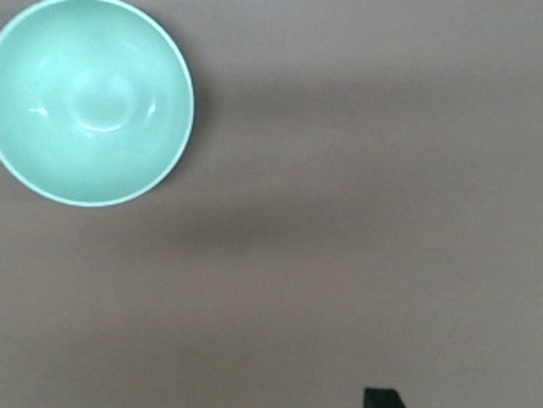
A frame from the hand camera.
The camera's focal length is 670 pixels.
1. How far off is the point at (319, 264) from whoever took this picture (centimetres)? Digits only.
51.0
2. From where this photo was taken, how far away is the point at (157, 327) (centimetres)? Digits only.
51.7
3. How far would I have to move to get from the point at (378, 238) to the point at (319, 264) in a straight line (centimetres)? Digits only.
4.8
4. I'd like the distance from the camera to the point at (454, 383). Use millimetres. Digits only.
549
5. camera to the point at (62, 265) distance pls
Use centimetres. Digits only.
49.7
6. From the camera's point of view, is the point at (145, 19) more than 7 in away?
yes
